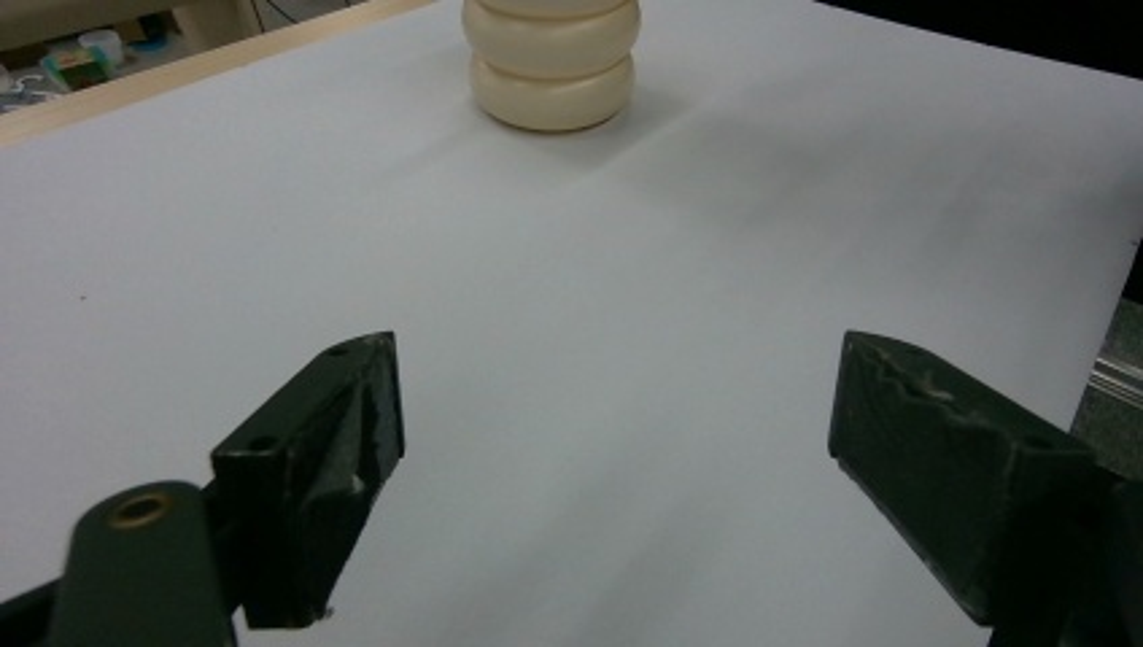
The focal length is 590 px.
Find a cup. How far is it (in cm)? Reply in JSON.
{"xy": [551, 60], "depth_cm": 31.0}
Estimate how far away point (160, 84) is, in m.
0.417
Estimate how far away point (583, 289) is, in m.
0.262
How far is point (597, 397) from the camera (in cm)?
22.3
